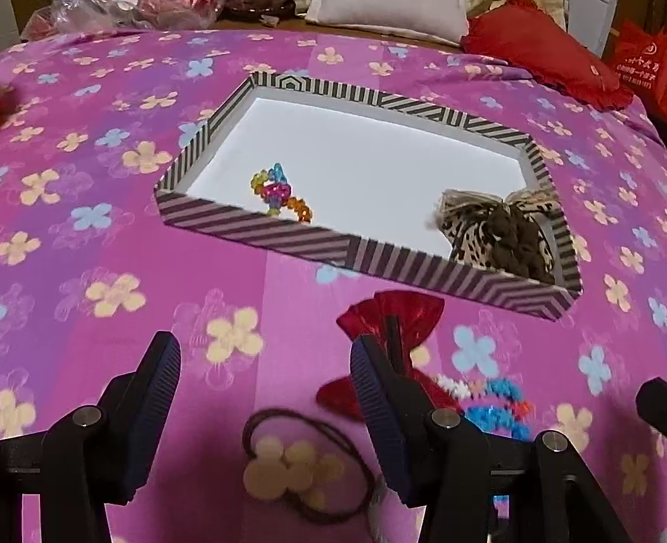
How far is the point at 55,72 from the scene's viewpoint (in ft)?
1.458

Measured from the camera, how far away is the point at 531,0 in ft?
2.635

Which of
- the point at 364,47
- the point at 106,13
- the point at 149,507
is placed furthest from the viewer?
the point at 106,13

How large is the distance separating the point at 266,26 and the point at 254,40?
23.4 centimetres

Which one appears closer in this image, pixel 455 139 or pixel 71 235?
pixel 71 235

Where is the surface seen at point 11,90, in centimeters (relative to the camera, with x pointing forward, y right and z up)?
(39.7, -48.2, 27.9)

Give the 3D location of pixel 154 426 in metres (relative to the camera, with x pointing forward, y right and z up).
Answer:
(0.083, -0.042, -0.039)

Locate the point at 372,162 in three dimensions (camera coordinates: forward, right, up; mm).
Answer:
(364, 40, 103)

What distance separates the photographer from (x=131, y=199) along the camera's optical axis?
298mm

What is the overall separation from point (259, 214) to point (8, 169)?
1.019 ft

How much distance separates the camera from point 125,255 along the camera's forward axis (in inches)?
10.26

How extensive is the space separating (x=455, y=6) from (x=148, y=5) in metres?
0.739

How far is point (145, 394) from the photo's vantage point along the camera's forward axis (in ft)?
0.266

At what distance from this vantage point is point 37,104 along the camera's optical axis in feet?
1.272

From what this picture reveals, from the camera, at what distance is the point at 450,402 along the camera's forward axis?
22.1 cm

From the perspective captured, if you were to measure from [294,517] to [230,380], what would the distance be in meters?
0.088

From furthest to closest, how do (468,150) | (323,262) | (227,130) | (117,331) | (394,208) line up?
(468,150) > (227,130) > (394,208) > (323,262) > (117,331)

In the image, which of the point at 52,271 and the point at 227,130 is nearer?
the point at 52,271

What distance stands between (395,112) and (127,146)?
0.290 m

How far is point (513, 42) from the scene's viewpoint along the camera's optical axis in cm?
69.0

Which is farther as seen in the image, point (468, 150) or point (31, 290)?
point (468, 150)

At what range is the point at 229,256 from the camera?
27.5 centimetres
